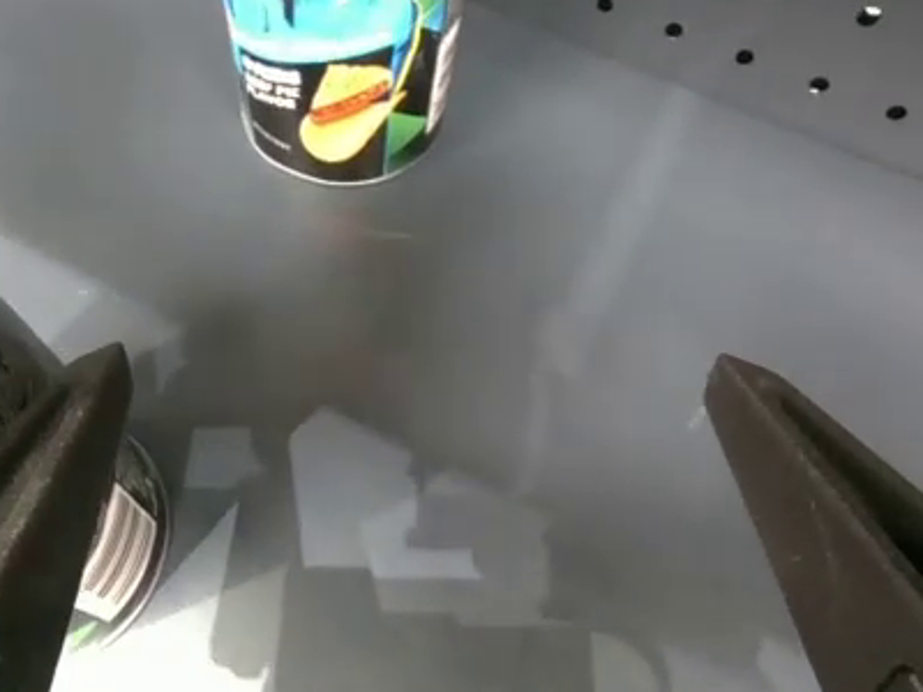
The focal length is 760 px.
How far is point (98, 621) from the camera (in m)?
0.17
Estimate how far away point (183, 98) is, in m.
0.27
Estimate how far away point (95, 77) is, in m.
0.27
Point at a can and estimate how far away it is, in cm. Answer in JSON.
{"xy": [340, 42], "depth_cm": 18.5}
